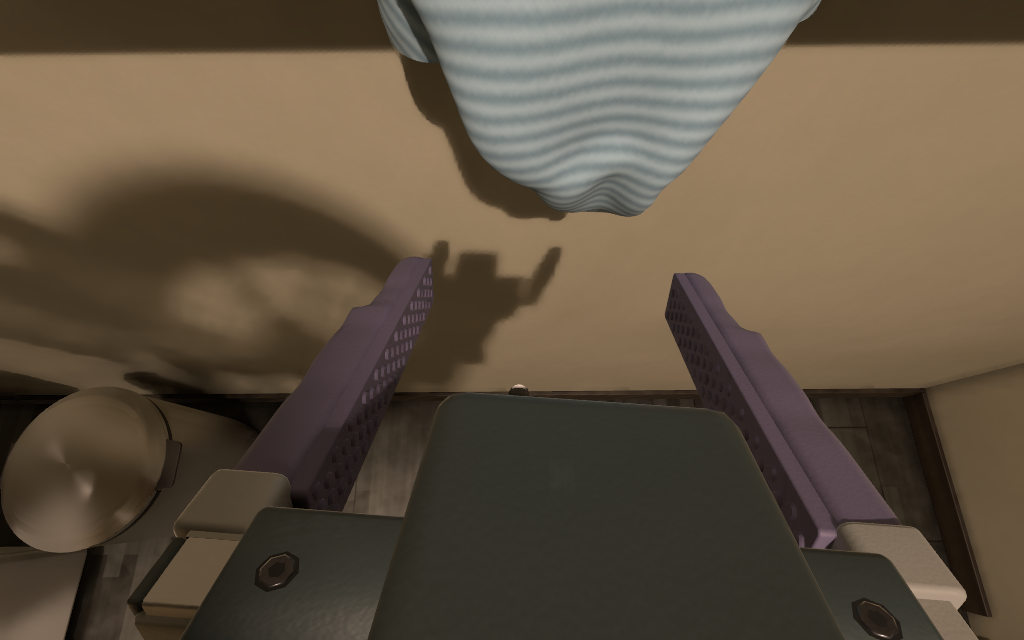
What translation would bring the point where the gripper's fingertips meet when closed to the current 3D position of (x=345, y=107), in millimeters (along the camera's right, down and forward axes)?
(-112, -114, 119)

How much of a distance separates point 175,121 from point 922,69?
1.412 feet

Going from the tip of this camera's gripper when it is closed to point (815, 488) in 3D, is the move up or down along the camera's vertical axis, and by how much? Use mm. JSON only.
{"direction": "down", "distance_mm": 40}

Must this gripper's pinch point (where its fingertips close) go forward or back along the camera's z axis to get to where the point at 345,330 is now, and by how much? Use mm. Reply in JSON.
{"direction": "back", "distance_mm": 46}

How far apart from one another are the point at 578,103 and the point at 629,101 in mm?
16

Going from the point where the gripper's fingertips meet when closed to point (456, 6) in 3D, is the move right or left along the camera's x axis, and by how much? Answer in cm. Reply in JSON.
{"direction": "left", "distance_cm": 2.7}

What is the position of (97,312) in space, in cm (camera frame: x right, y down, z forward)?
(-51.7, -0.9, 60.5)

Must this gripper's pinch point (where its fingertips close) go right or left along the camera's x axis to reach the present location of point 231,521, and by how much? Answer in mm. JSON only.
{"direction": "left", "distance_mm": 53}

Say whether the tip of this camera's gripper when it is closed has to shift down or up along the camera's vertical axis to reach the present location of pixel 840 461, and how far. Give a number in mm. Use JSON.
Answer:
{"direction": "down", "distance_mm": 37}

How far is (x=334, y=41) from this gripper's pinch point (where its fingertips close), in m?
0.182

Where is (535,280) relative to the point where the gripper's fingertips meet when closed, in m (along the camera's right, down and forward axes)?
(0.012, -0.031, 0.355)

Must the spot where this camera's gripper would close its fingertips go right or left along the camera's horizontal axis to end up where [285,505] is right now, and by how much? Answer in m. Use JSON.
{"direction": "left", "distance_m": 0.049}

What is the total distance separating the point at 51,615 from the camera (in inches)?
36.38

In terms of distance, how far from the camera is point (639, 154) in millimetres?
160

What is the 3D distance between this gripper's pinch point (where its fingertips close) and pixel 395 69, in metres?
0.173

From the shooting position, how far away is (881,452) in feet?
3.617

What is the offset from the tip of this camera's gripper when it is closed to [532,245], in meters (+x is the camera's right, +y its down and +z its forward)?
(0.006, -0.058, 0.281)

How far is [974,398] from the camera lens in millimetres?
974

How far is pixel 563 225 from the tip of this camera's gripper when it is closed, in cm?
25.9

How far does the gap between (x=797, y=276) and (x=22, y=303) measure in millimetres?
888
